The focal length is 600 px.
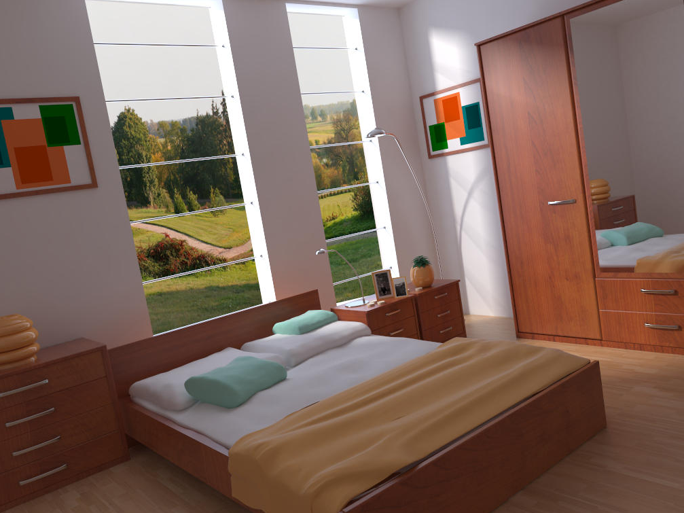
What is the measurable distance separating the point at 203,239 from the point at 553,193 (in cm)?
358

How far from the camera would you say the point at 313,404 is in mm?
2522

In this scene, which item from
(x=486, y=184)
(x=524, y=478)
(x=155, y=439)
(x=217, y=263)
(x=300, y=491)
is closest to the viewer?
(x=300, y=491)

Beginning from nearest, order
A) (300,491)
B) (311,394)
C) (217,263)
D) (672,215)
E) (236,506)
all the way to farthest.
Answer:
1. (300,491)
2. (236,506)
3. (311,394)
4. (672,215)
5. (217,263)

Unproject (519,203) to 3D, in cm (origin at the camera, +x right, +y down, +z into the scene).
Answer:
(116, -34, 392)

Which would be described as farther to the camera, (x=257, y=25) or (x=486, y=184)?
(x=486, y=184)

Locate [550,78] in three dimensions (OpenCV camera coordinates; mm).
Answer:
(1241, -1060, 3584)

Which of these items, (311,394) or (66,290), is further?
(66,290)

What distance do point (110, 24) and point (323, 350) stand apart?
4003 millimetres

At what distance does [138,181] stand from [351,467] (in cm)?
450

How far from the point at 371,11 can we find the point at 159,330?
348 centimetres

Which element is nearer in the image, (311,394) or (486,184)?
(311,394)

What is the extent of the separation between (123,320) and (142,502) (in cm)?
121

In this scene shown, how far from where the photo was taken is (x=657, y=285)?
335 centimetres

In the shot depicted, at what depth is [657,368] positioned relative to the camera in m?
3.18

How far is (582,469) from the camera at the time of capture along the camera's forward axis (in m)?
2.30

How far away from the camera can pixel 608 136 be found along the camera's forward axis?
11.1 ft

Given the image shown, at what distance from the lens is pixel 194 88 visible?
5998 millimetres

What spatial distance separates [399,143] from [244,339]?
6.25 feet

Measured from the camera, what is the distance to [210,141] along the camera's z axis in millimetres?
6089

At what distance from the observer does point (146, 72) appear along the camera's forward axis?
575 centimetres

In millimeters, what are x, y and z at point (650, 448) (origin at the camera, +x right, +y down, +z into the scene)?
(1212, 756, 2371)

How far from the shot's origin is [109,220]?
138 inches
